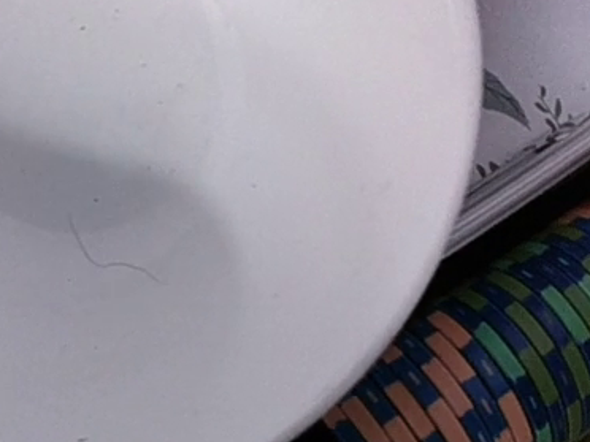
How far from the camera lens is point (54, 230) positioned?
0.324 ft

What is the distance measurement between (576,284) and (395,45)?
0.166ft

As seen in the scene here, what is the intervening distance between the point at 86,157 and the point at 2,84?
0.025 metres

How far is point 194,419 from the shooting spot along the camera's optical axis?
5.8 cm

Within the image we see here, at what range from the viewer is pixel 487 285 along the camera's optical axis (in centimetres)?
8.8

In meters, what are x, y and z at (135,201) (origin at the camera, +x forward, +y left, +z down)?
(0.103, 0.031, -0.004)

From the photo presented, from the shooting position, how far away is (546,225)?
0.315 feet

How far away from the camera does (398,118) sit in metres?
0.064

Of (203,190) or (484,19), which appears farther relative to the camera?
(484,19)

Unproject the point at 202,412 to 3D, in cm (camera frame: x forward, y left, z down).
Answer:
(5.8, 1.0, 2.2)

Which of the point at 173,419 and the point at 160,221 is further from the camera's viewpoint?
the point at 160,221

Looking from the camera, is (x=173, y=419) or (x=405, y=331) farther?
(x=405, y=331)

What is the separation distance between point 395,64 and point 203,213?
47 millimetres

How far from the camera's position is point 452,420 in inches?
2.98

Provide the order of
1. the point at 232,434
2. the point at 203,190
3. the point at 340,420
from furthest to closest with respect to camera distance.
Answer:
1. the point at 203,190
2. the point at 340,420
3. the point at 232,434

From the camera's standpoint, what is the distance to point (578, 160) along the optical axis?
0.302ft

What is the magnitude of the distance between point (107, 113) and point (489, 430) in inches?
3.58

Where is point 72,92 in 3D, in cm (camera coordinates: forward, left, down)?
(10.2, 4.5, -2.7)

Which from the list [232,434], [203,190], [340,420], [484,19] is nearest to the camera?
[232,434]

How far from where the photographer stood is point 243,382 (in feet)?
0.197

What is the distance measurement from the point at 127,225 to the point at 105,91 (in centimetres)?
2.8

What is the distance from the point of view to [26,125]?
0.330 feet
